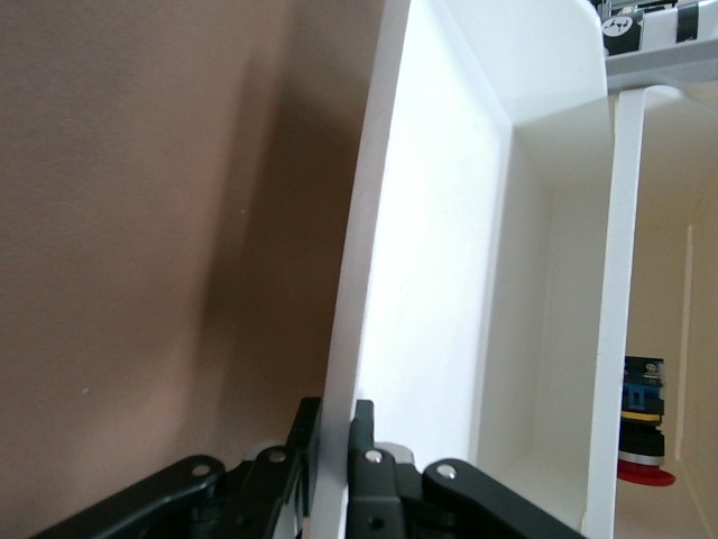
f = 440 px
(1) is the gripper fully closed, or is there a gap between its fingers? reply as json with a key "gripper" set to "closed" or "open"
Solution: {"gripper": "open"}
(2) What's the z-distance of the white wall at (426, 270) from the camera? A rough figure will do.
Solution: Around 0.23 meters.
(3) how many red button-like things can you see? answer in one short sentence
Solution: there's just one, over on the right side.
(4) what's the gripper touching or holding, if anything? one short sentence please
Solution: it has the edge of a white bin or drawer between its fingers.
